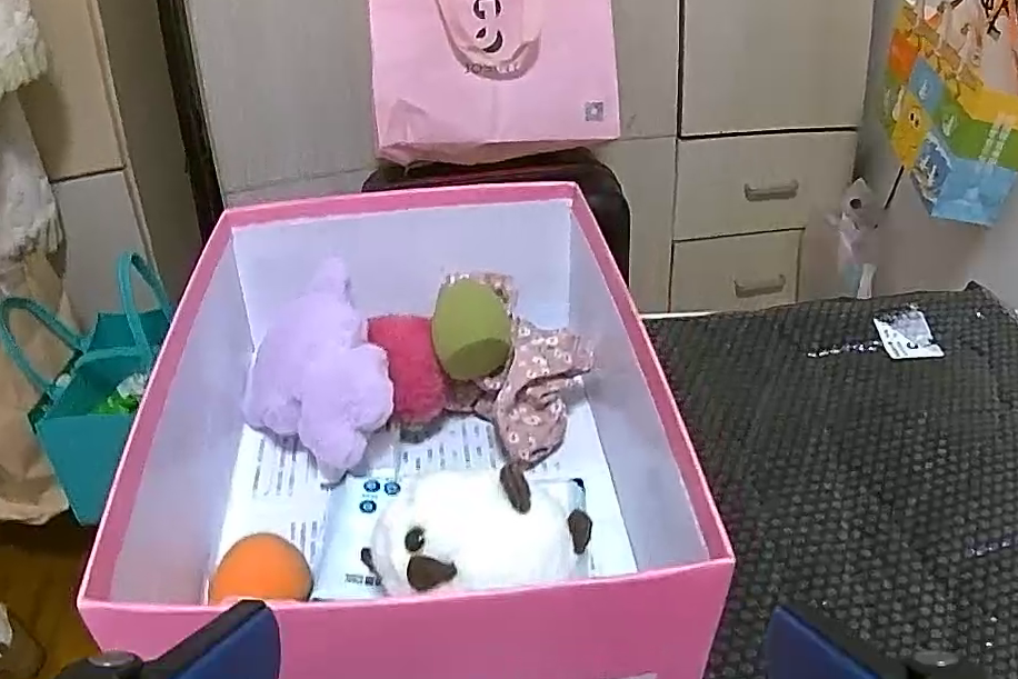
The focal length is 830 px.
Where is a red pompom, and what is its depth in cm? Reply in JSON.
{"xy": [411, 377], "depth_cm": 41.6}
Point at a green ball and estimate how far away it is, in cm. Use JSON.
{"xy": [469, 332], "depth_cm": 40.6}
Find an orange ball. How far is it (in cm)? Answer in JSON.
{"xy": [263, 571], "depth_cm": 33.4}
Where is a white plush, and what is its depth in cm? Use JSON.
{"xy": [472, 549], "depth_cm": 28.8}
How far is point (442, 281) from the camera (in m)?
0.450
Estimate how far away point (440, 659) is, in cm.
24.7
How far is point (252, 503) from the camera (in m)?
0.413
